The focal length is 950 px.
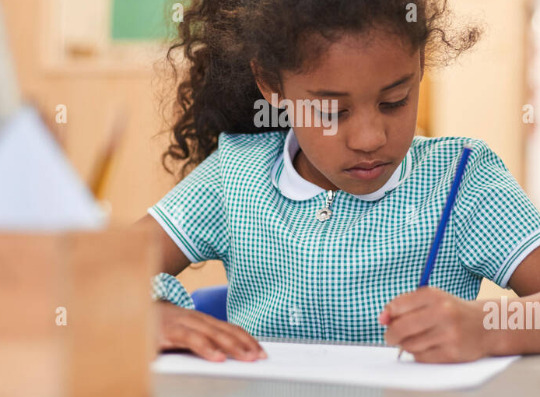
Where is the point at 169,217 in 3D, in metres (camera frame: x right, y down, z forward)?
(-0.13, 0.03, 1.28)

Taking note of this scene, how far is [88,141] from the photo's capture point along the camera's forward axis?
284cm

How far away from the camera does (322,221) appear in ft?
4.06

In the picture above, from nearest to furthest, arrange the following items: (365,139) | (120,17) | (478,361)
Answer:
(478,361) < (365,139) < (120,17)

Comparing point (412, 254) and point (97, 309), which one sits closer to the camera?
point (97, 309)

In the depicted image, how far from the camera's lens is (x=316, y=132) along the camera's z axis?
3.79ft

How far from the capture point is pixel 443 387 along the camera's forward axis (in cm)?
65

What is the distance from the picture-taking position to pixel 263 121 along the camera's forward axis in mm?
1446

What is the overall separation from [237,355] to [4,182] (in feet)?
1.23

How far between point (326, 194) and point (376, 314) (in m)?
0.17

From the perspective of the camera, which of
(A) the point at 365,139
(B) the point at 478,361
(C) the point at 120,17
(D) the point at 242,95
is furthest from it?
(C) the point at 120,17

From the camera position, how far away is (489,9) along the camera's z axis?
21.0 feet

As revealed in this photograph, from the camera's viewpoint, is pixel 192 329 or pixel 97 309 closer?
pixel 97 309

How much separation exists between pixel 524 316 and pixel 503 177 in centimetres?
33

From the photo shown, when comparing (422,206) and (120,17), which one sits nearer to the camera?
(422,206)

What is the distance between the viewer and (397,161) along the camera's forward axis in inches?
45.4

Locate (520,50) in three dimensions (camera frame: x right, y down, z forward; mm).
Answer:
(1707, -1007, 6371)

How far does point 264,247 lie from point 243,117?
285 mm

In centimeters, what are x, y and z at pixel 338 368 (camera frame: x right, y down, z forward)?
(5, 13, 74)

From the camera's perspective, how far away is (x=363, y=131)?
1.09 metres

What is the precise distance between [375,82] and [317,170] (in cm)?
23

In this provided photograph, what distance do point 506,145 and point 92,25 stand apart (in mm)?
4261

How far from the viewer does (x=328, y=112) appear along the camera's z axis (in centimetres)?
113
